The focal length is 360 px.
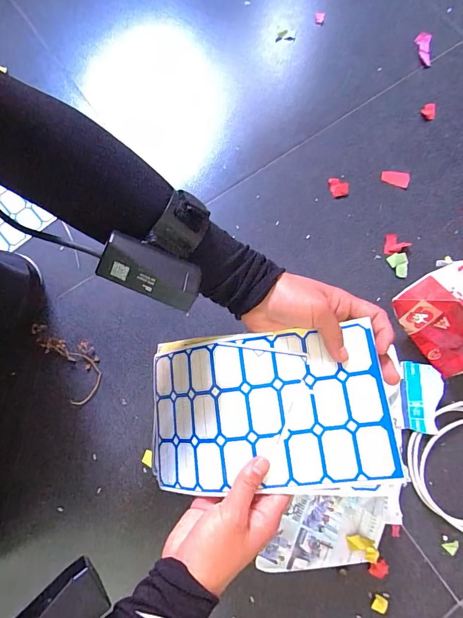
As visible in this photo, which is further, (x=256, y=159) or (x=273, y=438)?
(x=256, y=159)

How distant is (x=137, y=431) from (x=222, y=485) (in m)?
0.192

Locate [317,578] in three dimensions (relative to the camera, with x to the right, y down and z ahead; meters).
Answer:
(0.100, 0.312, 0.422)

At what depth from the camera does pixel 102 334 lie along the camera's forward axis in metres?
0.498

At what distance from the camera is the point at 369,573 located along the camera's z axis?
42.4 cm

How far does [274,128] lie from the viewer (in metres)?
0.582

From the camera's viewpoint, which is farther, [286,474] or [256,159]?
[256,159]

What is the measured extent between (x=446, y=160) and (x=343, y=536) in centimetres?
55.0

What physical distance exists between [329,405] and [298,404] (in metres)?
0.026

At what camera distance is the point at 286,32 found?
61.5 centimetres

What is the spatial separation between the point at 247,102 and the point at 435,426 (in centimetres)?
56.3

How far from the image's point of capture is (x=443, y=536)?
17.28 inches

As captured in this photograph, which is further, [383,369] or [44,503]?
[44,503]

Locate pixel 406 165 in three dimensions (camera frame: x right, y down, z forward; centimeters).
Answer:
(26.8, -22.0, 55.8)

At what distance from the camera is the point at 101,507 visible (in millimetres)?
446

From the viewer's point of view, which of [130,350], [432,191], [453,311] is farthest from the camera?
[432,191]

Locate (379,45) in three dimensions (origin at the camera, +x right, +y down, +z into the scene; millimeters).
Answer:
(251, -447, 619)

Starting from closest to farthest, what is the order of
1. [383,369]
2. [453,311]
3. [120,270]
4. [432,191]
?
[120,270] → [383,369] → [453,311] → [432,191]

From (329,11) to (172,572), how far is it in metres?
0.824

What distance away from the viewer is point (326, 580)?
421mm

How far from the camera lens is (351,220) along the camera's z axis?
53.9 centimetres

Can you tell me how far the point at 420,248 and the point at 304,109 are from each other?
0.289 metres

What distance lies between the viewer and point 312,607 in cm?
41.8
